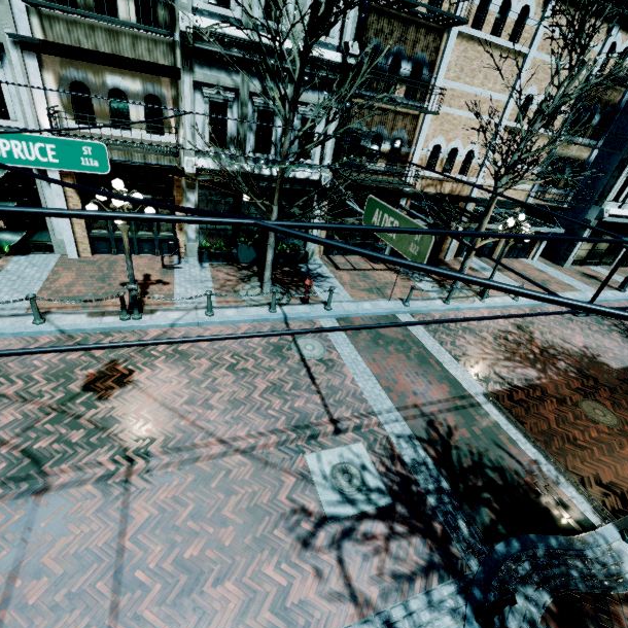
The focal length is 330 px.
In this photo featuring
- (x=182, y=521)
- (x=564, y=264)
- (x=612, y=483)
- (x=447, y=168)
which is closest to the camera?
(x=182, y=521)

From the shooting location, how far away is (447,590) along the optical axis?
524 cm

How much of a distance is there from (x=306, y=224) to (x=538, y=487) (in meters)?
8.57

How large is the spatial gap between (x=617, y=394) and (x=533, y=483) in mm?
5922

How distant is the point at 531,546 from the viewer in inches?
236

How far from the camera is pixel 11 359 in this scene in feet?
24.9

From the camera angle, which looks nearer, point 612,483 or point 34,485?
point 34,485

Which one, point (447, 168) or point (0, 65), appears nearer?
point (0, 65)

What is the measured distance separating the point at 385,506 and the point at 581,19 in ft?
44.8

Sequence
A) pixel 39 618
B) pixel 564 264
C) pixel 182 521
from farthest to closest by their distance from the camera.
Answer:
1. pixel 564 264
2. pixel 182 521
3. pixel 39 618

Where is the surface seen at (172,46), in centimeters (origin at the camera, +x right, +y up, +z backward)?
(-428, 805, -986)

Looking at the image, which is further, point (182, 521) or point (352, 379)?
point (352, 379)

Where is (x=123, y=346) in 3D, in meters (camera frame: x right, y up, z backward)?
(-0.80, -0.14, -1.37)

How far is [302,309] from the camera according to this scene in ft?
37.2

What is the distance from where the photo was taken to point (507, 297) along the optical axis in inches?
600

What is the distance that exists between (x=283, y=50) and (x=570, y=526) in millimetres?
13294

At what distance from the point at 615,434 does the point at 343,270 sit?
10.3m

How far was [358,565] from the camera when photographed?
17.5ft

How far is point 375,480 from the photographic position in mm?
6610

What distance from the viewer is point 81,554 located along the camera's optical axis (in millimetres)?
4824

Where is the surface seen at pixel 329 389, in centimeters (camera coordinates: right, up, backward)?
(40, -195, -853)

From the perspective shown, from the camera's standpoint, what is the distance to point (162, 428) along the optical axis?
676 centimetres

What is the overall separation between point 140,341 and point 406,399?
26.9ft
